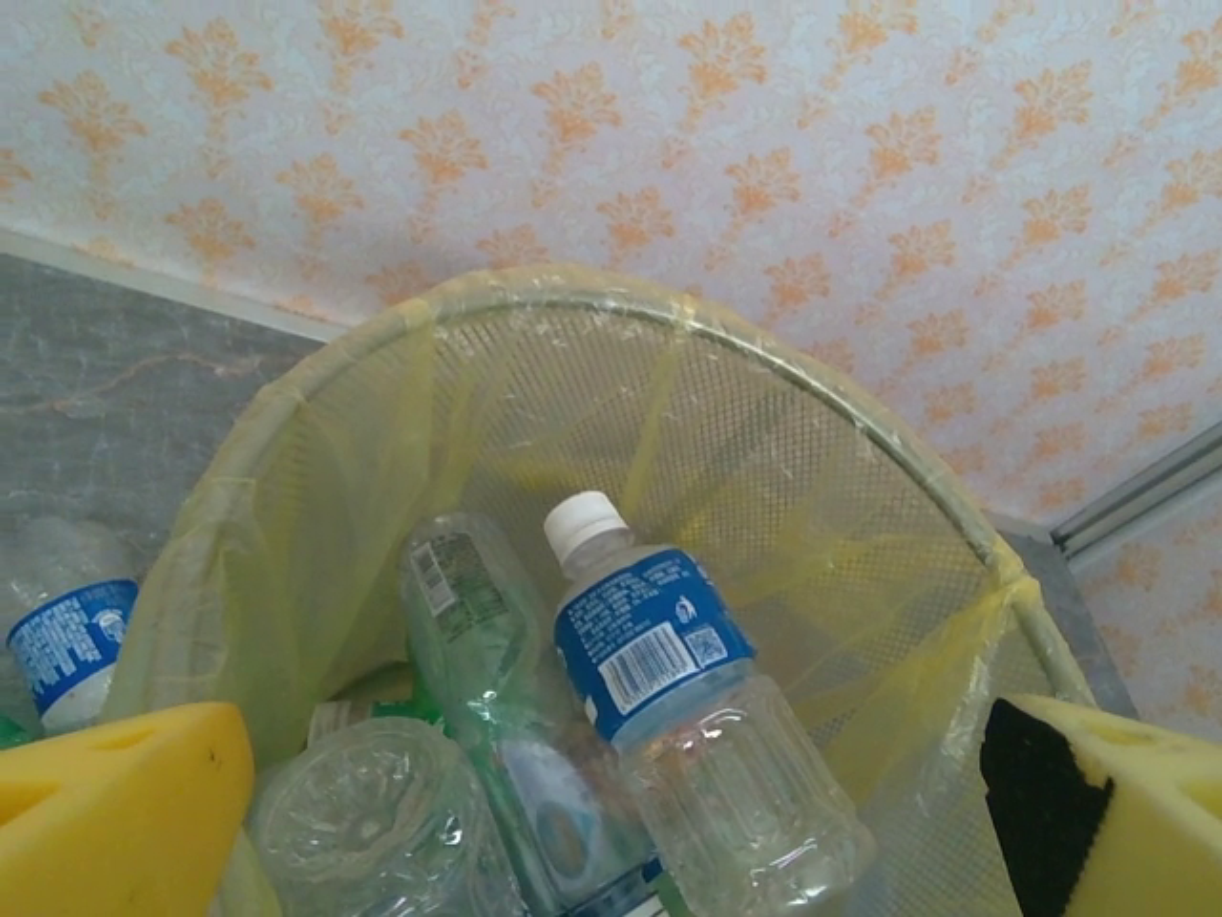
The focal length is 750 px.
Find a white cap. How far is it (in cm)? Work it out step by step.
Position in the image: (587, 514)
Opposite edges: (549, 540), (612, 505)
Size in the image = √((612 - 549)² + (540 - 505)²) = 72 px
Physical size ≈ 2.9 cm
Depth = focal length · physical size / size in the image = 750 · 2.9 / 72 = 30.2 cm
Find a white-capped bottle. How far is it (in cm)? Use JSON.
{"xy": [757, 831], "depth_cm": 22.8}
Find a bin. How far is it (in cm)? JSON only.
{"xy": [503, 392], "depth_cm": 26.5}
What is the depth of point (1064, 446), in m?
0.758
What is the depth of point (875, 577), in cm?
29.5
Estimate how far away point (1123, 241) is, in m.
0.574
